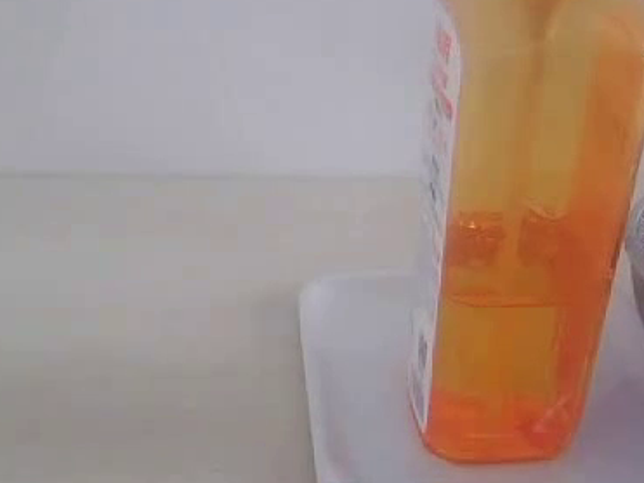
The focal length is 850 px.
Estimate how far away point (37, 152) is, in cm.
64.4
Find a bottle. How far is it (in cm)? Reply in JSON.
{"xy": [545, 61], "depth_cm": 29.2}
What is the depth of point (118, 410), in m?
0.425
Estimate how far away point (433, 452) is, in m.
0.404
